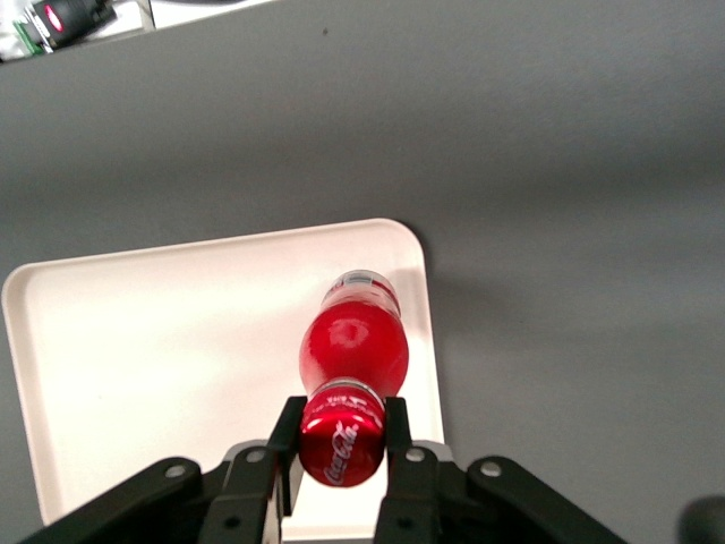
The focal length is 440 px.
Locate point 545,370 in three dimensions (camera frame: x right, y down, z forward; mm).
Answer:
(141, 77, 345)

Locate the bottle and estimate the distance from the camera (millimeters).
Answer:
(352, 347), 168 millimeters

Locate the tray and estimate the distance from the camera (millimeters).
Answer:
(169, 339), 377 millimeters

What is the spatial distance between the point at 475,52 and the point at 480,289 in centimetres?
18.2

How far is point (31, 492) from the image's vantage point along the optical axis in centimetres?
40.5

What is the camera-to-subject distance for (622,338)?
0.336 metres

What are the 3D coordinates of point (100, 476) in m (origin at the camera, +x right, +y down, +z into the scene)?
(-0.245, 0.187, 0.396)

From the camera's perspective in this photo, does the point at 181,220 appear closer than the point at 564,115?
No

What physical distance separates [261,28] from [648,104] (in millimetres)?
304

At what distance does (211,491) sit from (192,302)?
295 millimetres

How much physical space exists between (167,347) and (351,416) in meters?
0.310

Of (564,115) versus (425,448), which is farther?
(564,115)

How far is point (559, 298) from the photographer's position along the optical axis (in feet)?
1.113

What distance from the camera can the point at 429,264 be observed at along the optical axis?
349mm

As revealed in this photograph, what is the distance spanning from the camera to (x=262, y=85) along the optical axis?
1.154 ft

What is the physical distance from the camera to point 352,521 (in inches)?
14.56

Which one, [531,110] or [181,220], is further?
[181,220]

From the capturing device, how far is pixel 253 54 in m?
0.350

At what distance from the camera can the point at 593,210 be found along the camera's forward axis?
331 millimetres
